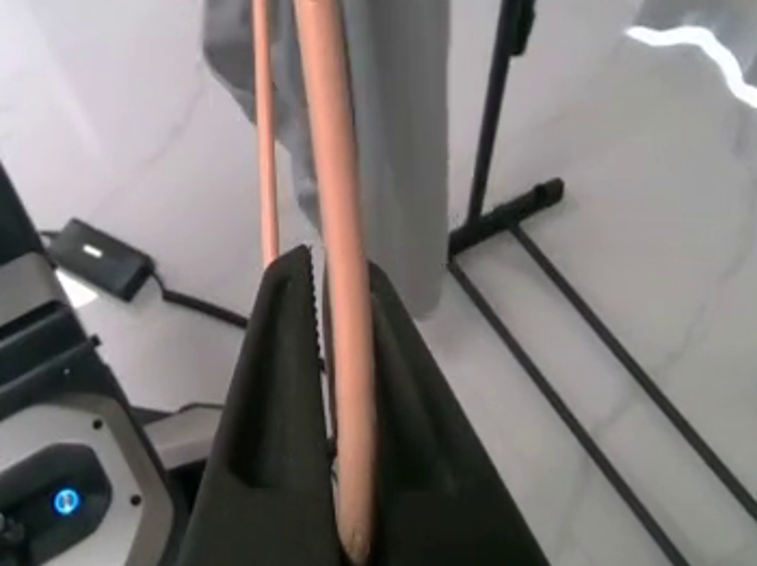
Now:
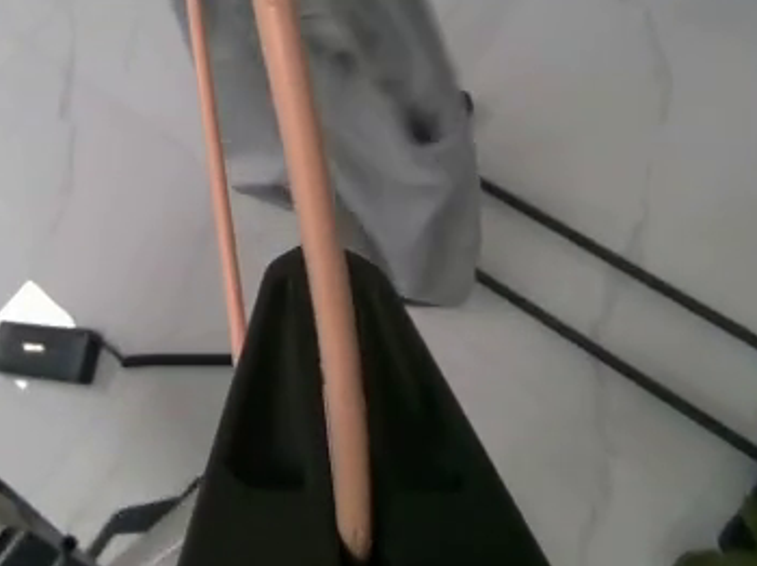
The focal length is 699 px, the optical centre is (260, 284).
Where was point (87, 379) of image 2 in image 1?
[128, 296]
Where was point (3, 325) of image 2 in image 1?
[73, 222]
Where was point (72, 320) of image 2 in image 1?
[134, 243]
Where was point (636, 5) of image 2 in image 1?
[746, 167]
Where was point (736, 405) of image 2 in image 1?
[701, 545]
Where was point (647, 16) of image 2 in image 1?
[753, 181]
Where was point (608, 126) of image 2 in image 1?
[680, 256]
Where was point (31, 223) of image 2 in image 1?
[132, 149]
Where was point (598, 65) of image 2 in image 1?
[691, 201]
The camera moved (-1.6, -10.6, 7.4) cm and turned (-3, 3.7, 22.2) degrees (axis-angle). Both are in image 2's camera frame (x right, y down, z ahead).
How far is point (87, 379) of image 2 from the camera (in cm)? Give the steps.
Same point in image 1: (128, 296)
Lens distortion: small
Corrected for the turn = (128, 296) rotated by (3, -3.7, -22.2) degrees = (89, 319)
Parallax in y = 319 - 379 = -60 px
Pixels from centre = 319 - 284 = 35 px
Depth = (focal length * move down - pixels from centre * move ahead) / parallax = (699 * (-10.6) - 35 * 7.4) / (-60) = (-7409.4 - 259) / (-60) = -7668.4 / (-60) = 127.8 cm
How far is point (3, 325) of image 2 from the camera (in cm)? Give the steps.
Same point in image 1: (73, 222)
Lens distortion: small
Corrected for the turn = (73, 222) rotated by (3, -3.7, -22.2) degrees = (7, 270)
Parallax in y = 270 - 325 = -55 px
Pixels from centre = 270 - 284 = -14 px
Depth = (focal length * move down - pixels from centre * move ahead) / parallax = (699 * (-10.6) - (-14) * 7.4) / (-55) = (-7409.4 - (-103.6)) / (-55) = -7305.8 / (-55) = 132.8 cm
